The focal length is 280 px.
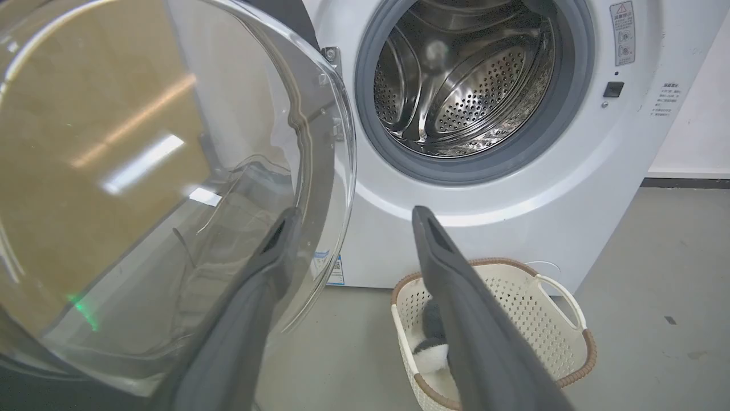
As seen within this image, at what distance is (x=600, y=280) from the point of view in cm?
67.8

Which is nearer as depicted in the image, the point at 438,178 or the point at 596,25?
the point at 596,25

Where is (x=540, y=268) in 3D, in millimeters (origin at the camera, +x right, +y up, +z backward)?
(370, -145, -572)

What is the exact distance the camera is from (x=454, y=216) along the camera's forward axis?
535 mm

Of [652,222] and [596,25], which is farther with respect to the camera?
[652,222]

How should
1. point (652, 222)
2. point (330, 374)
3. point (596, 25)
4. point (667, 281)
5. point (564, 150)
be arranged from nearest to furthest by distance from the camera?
point (596, 25) < point (564, 150) < point (330, 374) < point (667, 281) < point (652, 222)

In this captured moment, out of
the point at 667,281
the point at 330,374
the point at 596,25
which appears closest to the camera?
the point at 596,25

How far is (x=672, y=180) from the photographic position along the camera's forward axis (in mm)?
944

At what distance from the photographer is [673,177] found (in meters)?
0.932

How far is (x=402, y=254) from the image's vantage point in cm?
58.9

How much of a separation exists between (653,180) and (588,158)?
84.1 centimetres

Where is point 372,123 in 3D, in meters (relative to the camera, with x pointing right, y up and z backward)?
(0.015, 0.123, -0.453)

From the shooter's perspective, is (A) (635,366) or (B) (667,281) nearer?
(A) (635,366)

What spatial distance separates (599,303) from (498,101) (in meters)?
0.547

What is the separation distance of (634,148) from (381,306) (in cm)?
56.1

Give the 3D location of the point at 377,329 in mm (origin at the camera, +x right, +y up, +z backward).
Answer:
(34, -289, -616)

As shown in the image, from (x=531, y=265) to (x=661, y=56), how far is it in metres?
0.400

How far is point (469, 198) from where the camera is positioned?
51.3 cm

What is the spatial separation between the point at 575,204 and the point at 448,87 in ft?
1.461

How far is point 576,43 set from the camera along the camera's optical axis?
35.6 centimetres

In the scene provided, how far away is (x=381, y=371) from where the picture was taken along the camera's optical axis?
54.4 cm

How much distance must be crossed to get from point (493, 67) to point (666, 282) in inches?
27.50

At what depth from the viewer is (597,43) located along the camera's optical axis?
1.166ft
